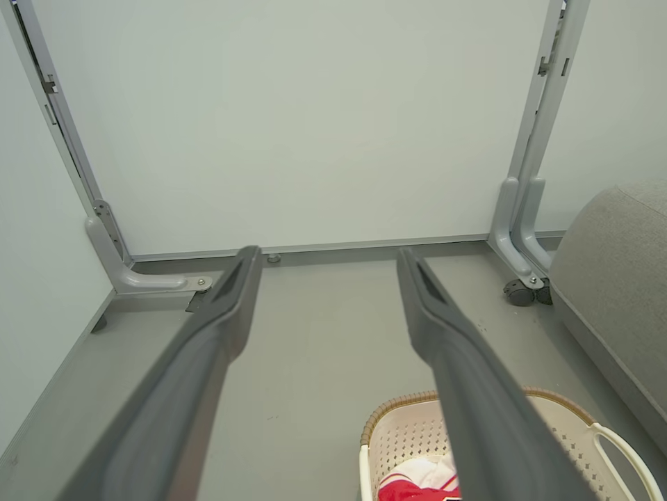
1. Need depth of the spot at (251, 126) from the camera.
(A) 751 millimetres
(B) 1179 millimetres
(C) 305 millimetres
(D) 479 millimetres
A
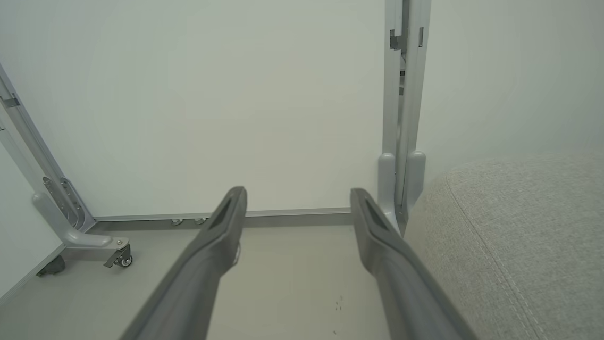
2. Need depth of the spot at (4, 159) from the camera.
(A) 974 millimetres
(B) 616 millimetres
B
